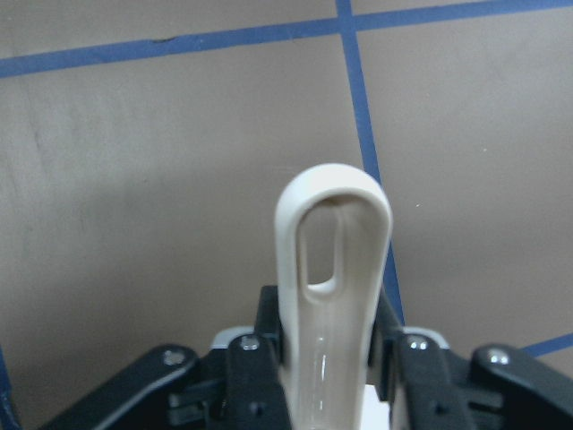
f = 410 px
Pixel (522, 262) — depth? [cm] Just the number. 27.8
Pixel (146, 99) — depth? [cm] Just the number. 23.5
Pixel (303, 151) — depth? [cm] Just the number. 25.1
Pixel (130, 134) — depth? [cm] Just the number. 23.4
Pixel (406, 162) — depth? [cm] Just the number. 26.2
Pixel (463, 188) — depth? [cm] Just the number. 26.9
